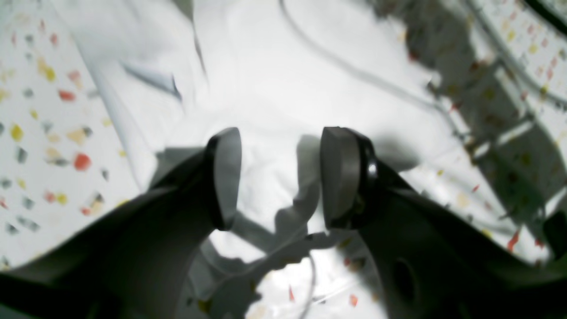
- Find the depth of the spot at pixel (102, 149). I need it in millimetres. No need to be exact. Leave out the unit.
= 189
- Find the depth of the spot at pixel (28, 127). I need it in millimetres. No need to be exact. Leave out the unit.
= 188
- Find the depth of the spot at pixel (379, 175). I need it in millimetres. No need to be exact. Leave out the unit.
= 83
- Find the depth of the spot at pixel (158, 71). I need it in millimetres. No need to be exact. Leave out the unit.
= 205
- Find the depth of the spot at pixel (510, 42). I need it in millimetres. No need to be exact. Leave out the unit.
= 244
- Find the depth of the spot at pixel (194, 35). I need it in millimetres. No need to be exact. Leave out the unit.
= 214
